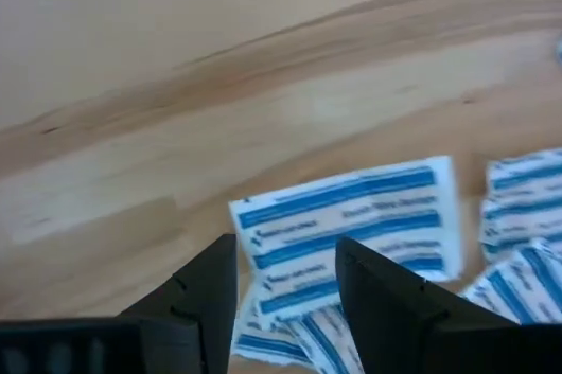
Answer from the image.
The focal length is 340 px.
In the approach direction, what's the distance between the fingertips and the blue-striped white packet located at 540,201? Use cm. Roughly is fine.
~4cm.
Whether the blue-striped white packet located at 540,201 is to the gripper's right. Return a boolean.
True
